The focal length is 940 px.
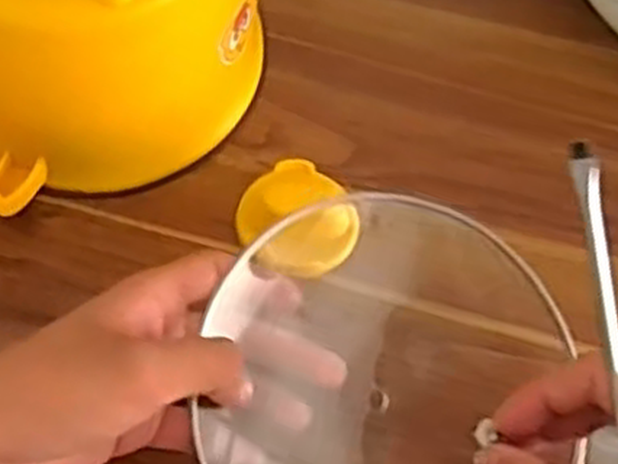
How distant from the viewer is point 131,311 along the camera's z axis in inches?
13.40

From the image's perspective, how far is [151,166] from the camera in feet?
1.42

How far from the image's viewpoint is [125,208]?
438 mm

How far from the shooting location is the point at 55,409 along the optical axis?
0.31 meters

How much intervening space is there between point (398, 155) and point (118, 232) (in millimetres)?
142

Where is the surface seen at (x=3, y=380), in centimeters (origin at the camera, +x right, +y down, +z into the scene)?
(-10.6, 5.2, 31.7)

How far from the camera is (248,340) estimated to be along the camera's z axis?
14.81 inches

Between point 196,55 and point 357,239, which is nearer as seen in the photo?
point 196,55

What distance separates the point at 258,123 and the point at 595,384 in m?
0.20

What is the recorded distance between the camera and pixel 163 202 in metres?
0.44

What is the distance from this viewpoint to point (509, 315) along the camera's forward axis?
0.44 m

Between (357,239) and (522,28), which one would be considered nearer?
(357,239)

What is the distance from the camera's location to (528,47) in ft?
1.63

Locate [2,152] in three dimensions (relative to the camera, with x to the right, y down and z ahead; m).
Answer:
(-0.144, -0.037, 0.424)

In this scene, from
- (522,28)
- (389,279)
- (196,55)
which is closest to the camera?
(196,55)

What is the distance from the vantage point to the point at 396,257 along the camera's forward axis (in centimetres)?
44.2

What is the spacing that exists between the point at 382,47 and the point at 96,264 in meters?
0.19

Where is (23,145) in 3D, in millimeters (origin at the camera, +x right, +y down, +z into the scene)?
(-133, -40, 422)

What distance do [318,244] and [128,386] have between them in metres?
0.14

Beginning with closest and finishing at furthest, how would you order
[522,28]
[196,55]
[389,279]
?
[196,55] → [389,279] → [522,28]

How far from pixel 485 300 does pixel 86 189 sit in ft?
0.62

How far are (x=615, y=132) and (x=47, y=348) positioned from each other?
0.30 meters
